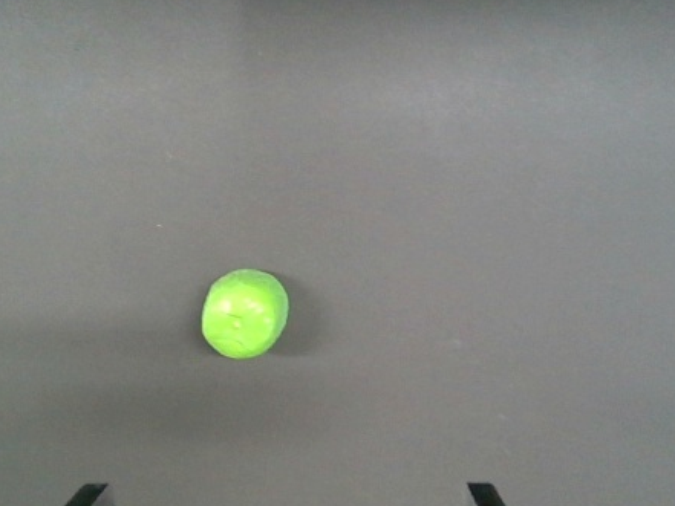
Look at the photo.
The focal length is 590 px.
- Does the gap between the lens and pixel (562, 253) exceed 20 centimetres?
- yes
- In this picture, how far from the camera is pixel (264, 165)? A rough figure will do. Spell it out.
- fifty-three centimetres
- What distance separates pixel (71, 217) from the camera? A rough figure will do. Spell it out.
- fifty-three centimetres
